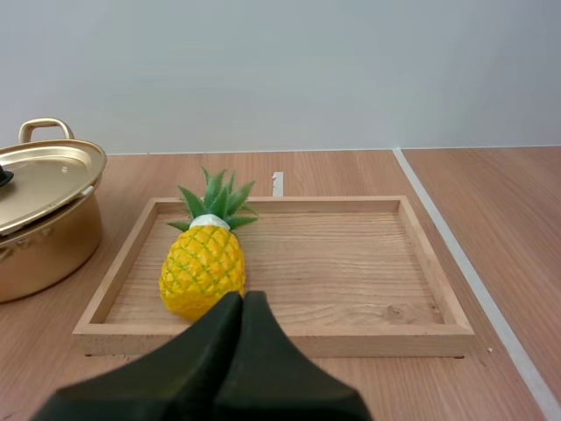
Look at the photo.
The depth at the spot at <136, 62> is 40.7 cm.
Seen from the camera, the pineapple at <202, 267> lies at a depth of 21.5 cm.
The spot at <308, 230> has a depth from the camera of 32.8 cm.
For the spot at <138, 341> versus the spot at <498, 53>, closer to the camera is the spot at <138, 341>.
The image puts the spot at <431, 53> at a depth of 40.0 cm.
The z-distance from the camera to the spot at <508, 316> is 25.3 cm.
From where the picture was taken, the spot at <301, 372> is about 6.3 cm away.
